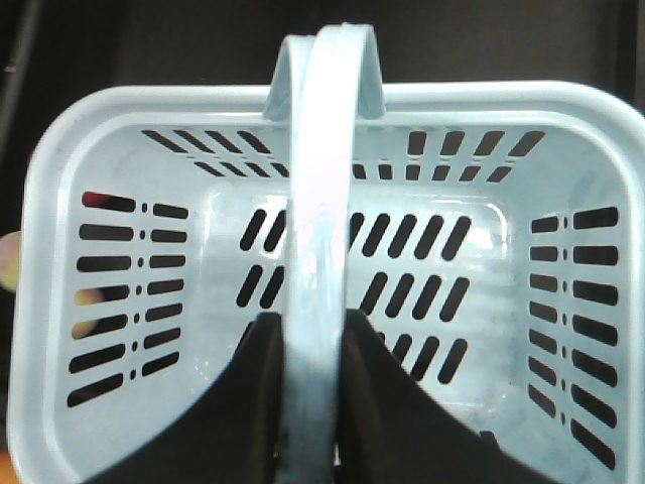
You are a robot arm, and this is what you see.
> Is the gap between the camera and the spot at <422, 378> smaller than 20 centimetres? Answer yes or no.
No
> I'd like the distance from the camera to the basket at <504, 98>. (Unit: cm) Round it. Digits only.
20
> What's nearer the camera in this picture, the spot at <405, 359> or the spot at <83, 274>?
spot at <83, 274>
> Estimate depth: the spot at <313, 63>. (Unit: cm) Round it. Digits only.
11
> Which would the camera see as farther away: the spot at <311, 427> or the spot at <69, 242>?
spot at <69, 242>
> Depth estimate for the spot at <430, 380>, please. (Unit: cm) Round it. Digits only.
33
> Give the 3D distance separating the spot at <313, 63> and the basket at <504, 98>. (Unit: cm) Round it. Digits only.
12
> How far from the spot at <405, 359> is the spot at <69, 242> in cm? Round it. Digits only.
22
